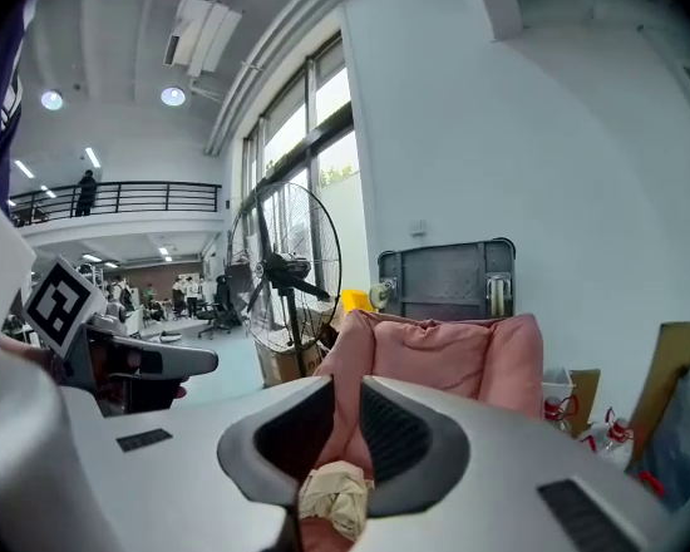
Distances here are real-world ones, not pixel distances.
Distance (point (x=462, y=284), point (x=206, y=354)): 92.8 cm.
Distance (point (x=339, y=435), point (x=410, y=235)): 111.3 cm.
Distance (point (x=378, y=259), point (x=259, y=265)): 66.3 cm.
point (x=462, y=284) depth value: 78.8 cm.
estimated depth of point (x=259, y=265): 81.9 cm.
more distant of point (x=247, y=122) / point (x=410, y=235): Point (x=247, y=122).
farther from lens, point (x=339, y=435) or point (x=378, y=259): Point (x=378, y=259).
